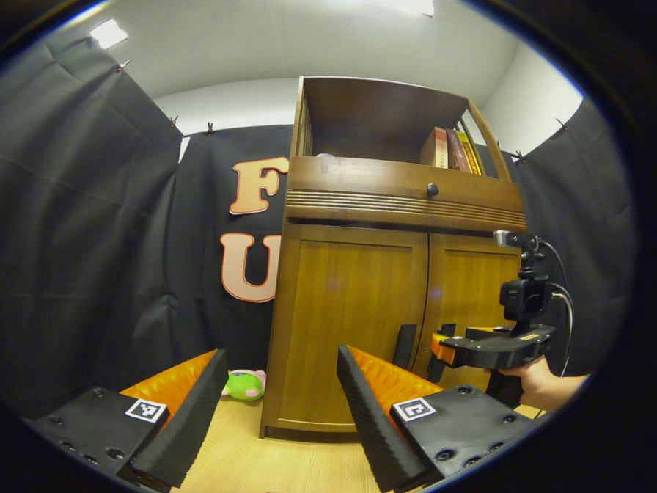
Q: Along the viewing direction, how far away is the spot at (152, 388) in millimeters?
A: About 68mm from the camera.
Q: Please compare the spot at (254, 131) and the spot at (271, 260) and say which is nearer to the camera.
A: The nearer one is the spot at (271, 260).
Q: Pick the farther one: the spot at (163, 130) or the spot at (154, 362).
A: That's the spot at (163, 130).
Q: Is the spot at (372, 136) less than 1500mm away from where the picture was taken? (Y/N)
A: Y.
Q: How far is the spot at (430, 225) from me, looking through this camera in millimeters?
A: The depth is 428mm.
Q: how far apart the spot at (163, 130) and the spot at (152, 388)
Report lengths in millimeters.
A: Estimated: 1235mm.
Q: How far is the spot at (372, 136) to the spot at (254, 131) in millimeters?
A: Somewhere around 632mm.
